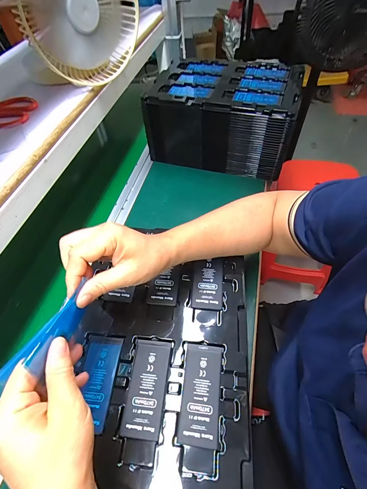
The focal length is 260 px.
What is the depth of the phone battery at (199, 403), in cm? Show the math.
Opposite edges: (207, 346), (196, 447)
Actual size: about 11.7 cm
Apparent size = sqrt((207 - 196)^2 + (447 - 346)^2) = 102 px
Distance = focal length * actual size / apparent size = 260 * 11.7 / 102 = 29.8 cm
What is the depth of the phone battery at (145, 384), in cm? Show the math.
Opposite edges: (155, 340), (137, 439)
Actual size: about 11.7 cm
Apparent size = sqrt((155 - 137)^2 + (439 - 340)^2) = 101 px
Distance = focal length * actual size / apparent size = 260 * 11.7 / 101 = 30.1 cm
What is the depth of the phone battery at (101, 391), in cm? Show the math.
Opposite edges: (116, 338), (95, 434)
Actual size: about 11.6 cm
Apparent size = sqrt((116 - 95)^2 + (434 - 338)^2) = 98 px
Distance = focal length * actual size / apparent size = 260 * 11.6 / 98 = 30.8 cm
